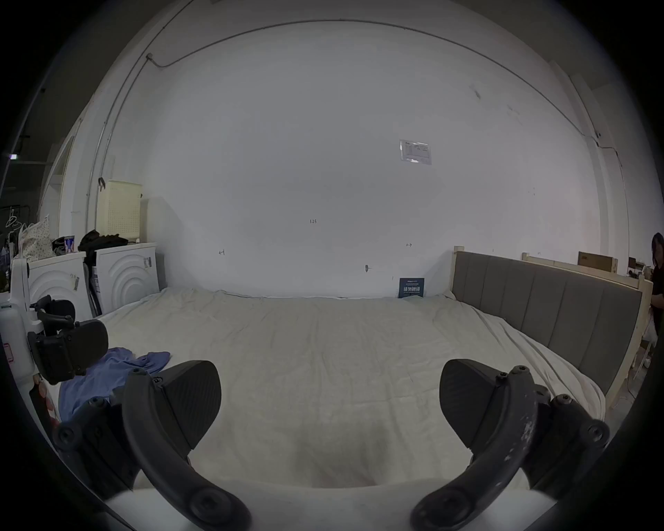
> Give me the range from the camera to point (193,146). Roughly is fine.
Looks like 1.09 m.
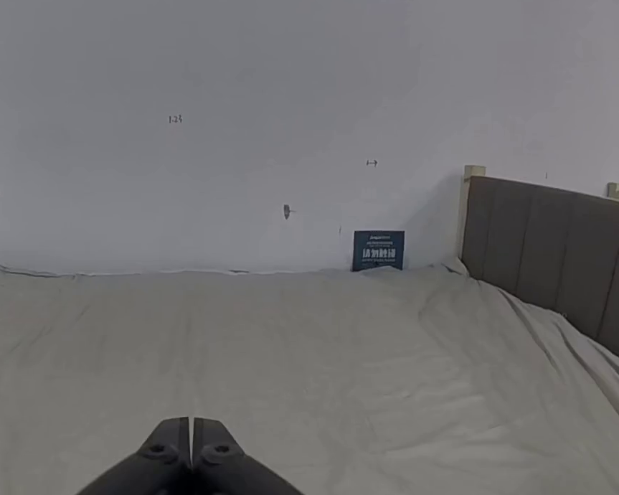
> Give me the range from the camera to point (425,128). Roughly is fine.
Looks like 1.29 m.
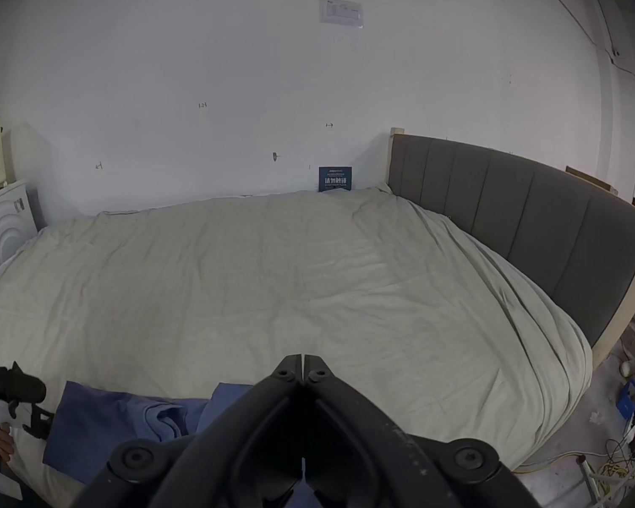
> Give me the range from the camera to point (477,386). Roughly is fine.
Looks like 0.28 m.
